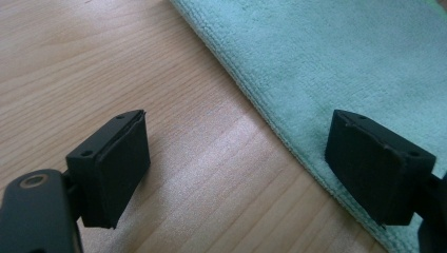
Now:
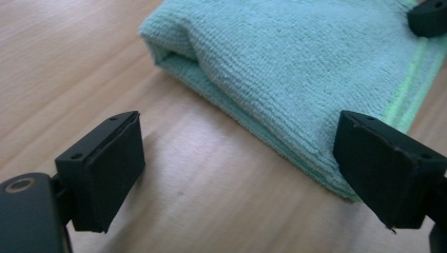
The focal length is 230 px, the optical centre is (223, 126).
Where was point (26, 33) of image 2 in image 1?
[128, 93]
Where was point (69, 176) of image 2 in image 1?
on the gripper
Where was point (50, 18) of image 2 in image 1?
[150, 76]
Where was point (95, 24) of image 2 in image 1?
[198, 86]
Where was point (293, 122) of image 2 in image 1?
moved
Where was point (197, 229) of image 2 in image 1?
out of view
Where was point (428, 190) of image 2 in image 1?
on the gripper
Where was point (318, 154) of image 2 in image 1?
moved
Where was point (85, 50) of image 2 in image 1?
[191, 117]
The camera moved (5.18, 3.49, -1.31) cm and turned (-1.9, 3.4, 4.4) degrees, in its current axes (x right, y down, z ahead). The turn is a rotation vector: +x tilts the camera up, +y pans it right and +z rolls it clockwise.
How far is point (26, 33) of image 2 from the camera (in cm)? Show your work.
In image 1: (128, 93)
Lens distortion: small
With the camera's turn undone = (128, 93) rotated by (1.9, -3.4, -4.4) degrees = (108, 92)
Shift in x = 108 - 26 = 82 px
Pixels from centre = 108 - 223 = -115 px
Depth = (focal length · move right - pixels from centre · move ahead) / shift = (230 · 5.18 - (-115) · (-1.31)) / 82 = (1191.4 - 150.65) / 82 = 1040.75 / 82 = 12.7 cm
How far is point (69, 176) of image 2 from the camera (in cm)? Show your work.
In image 1: it moves with the camera, so can't triangulate
Depth by eye ≈ 6.1 cm
